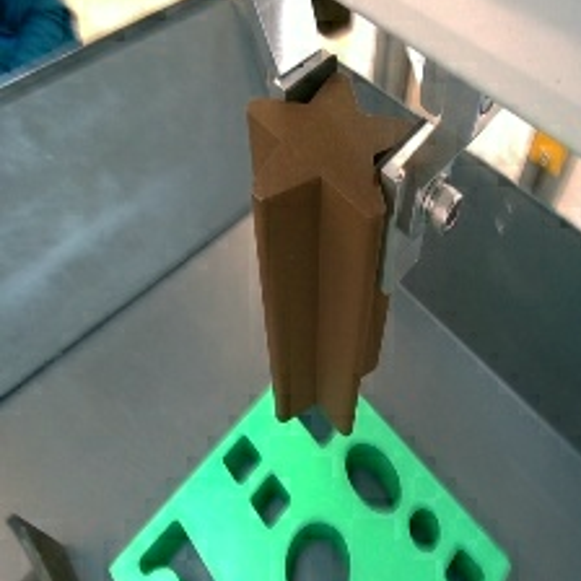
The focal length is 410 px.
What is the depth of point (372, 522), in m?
0.336
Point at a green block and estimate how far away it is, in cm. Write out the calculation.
Location: (421, 569)
Edges: (154, 517), (470, 517)
Span in the image = 470 − 154 = 316 px
Real span ≈ 26.5 cm
Distance from the camera = focal length × real span ÷ span in the image = 410 × 26.5 ÷ 316 = 34.4 cm
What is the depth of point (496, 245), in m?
0.390
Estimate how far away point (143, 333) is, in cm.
47.5
